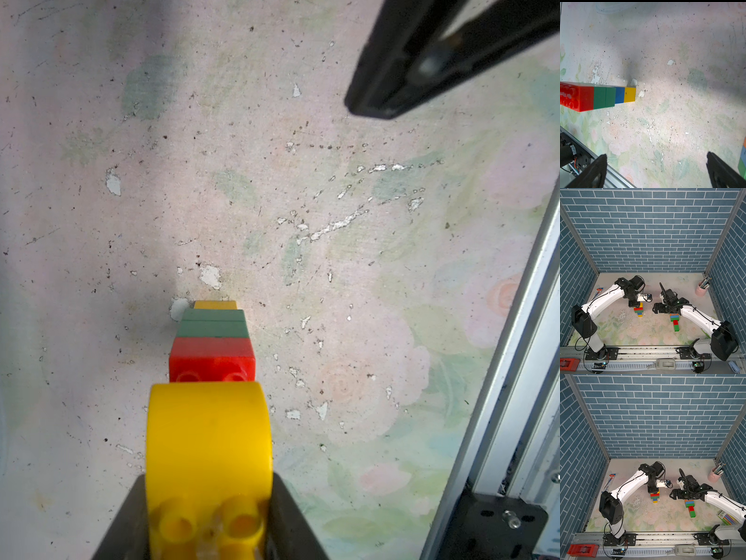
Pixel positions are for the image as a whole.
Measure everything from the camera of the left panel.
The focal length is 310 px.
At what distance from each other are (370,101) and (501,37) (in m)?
0.02

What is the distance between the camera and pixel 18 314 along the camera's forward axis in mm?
212

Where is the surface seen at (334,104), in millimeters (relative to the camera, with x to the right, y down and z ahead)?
(32, -107, 228)

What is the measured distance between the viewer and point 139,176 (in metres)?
0.21

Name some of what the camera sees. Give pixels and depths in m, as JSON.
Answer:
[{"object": "yellow round-topped brick", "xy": [209, 437], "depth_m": 0.073}]

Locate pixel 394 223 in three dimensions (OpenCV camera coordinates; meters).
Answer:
(0.077, -0.037, 0.252)

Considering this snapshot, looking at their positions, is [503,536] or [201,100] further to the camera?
[503,536]

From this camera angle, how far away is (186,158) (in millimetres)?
215

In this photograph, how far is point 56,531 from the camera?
259 millimetres

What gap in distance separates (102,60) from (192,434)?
0.752ft

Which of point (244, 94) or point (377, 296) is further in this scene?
point (377, 296)

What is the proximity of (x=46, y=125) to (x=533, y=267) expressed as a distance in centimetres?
36.2

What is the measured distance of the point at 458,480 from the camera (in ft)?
1.04

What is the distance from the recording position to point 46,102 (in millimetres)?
190

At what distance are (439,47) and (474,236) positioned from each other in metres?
0.21

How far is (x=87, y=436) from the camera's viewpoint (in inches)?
9.59

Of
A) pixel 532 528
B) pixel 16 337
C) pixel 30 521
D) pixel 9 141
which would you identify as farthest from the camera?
pixel 532 528

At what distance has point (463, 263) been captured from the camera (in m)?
0.27
